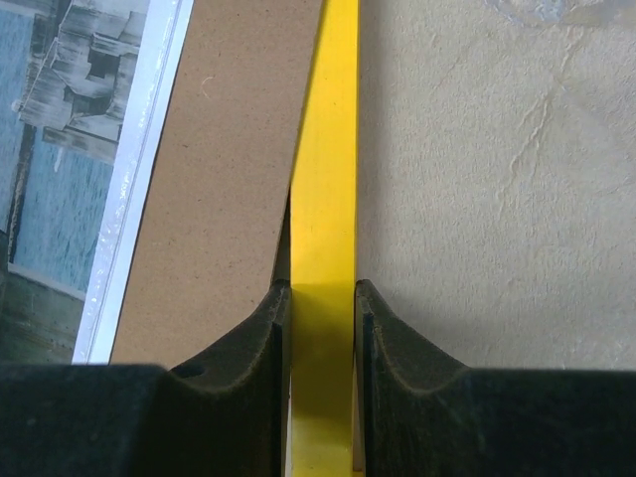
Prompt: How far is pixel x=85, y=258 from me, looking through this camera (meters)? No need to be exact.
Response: 0.16 m.

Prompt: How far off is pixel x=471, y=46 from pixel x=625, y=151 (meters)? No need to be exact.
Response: 0.06 m.

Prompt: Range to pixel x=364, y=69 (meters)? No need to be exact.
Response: 0.14 m.

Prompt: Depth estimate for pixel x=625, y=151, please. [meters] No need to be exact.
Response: 0.13 m.

